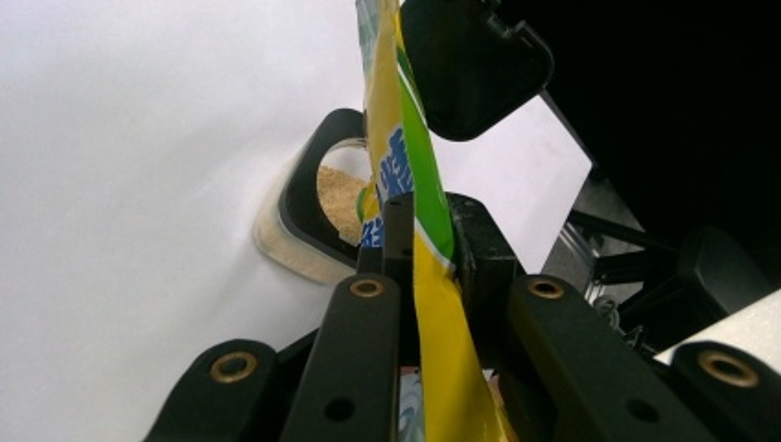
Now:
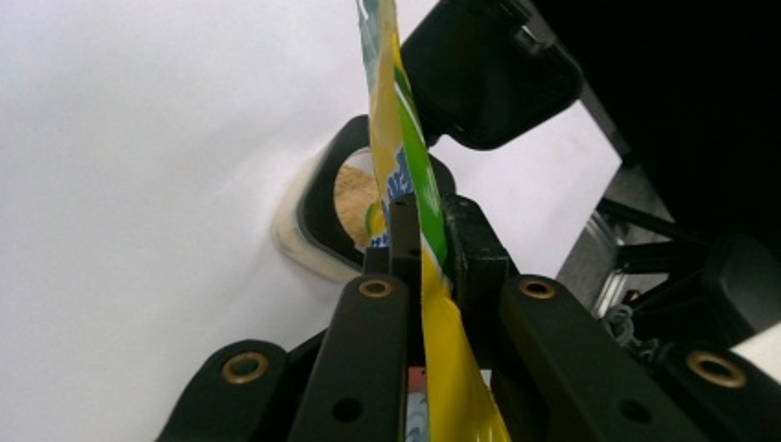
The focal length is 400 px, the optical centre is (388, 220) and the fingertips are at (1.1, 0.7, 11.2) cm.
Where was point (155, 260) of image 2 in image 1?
[131, 265]
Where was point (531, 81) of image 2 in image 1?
[504, 67]
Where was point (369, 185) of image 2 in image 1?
[348, 186]
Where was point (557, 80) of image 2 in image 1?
[528, 64]
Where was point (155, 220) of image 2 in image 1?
[131, 223]
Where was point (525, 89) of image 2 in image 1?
[499, 75]
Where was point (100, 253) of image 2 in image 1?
[71, 258]
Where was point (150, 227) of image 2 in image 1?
[125, 231]
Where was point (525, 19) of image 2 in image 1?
[497, 3]
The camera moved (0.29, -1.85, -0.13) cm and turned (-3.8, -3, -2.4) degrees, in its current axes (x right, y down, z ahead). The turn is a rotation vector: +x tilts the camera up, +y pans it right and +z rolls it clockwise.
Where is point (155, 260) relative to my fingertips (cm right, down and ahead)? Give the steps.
Match in image 1: (131, 265)
Lens distortion: small
Without the rotation = (131, 265) rotated by (3.8, 3, 2.4) degrees = (160, 227)
Shift in y = 227 − 260 = -33 px
Pixels from centre = 227 − 220 = 7 px
Depth = (focal length × move down − pixels from centre × move ahead) ÷ shift = (400 × (-1.85) − 7 × (-0.13)) ÷ (-33) = (-740 − (-0.91)) ÷ (-33) = -739.09 ÷ (-33) = 22.4 cm
Right of the camera ≈ -13.2 cm
Down from the camera ≈ 2.3 cm
Offset = (right, down, depth) − fingertips = (-13.2, 2.3, 22.4) − (1.1, 0.7, 11.2) = (-14.3, 1.6, 11.2) cm
Would closing now pinch that exact spot? no
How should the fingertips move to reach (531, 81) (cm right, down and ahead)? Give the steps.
Match in image 1: (504, 67)
Lens distortion: small
Without the rotation = (504, 67) rotated by (3.8, 3, 2.4) degrees = (538, 38)
Shift in y = 38 − 81 = -43 px
Pixels from centre = 38 − 220 = -182 px
Depth = (focal length × move down − pixels from centre × move ahead) ÷ shift = (400 × (-1.85) − (-182) × (-0.13)) ÷ (-43) = (-740 − 23.66) ÷ (-43) = -763.66 ÷ (-43) = 17.8 cm
Right of the camera = (x − centre x) × depth ÷ focal length = (531 − 388) × 17.8 ÷ 400 = 6.4 cm
Down from the camera = (y − centre y) × depth ÷ focal length = (81 − 220) × 17.8 ÷ 400 = -6.2 cm
Offset = (right, down, depth) − fingertips = (6.4, -6.2, 17.8) − (1.1, 0.7, 11.2) = (5.3, -6.9, 6.6) cm
Would closing now pinch that exact spot? no
